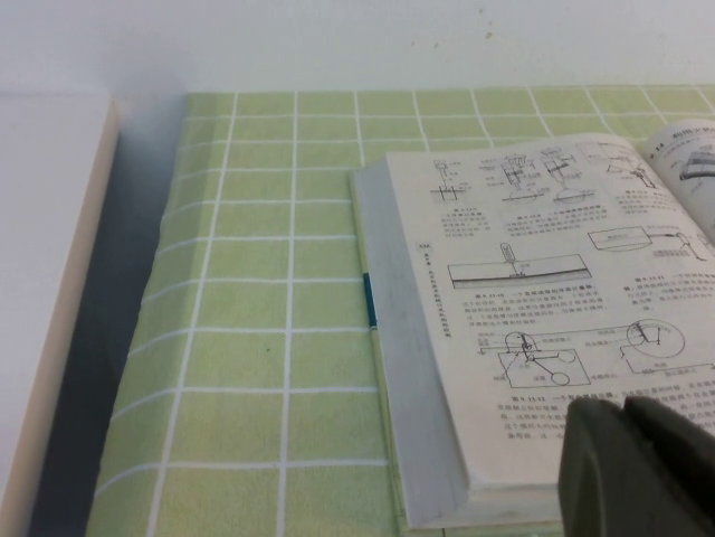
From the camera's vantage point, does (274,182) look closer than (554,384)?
No

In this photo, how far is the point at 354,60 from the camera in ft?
1.812

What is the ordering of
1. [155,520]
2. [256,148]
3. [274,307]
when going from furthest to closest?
[256,148]
[274,307]
[155,520]

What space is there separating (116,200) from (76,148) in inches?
4.39

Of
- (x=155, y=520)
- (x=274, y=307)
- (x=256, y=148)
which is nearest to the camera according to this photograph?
(x=155, y=520)

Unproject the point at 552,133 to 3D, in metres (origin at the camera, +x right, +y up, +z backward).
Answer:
(0.150, 0.114, -0.516)

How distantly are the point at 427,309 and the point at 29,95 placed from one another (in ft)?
1.372

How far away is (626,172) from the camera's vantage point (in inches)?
16.41

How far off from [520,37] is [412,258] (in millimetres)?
277

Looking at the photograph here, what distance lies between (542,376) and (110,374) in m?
0.575

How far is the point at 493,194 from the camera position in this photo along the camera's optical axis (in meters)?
0.417

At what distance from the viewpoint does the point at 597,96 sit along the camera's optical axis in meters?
0.563

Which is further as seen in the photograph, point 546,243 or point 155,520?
point 546,243

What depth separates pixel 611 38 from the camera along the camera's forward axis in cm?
55.5

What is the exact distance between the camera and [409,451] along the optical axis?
29.2 cm

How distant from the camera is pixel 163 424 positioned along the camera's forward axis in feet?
0.986

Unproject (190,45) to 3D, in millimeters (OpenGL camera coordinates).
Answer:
(-129, 188, -537)

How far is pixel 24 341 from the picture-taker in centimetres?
37.1

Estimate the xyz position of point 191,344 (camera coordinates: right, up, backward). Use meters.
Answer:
(-0.081, -0.030, -0.338)

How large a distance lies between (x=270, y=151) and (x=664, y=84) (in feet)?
1.140

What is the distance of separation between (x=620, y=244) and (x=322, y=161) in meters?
0.210

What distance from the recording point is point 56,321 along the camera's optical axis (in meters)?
0.401

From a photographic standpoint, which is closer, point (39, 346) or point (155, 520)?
point (155, 520)
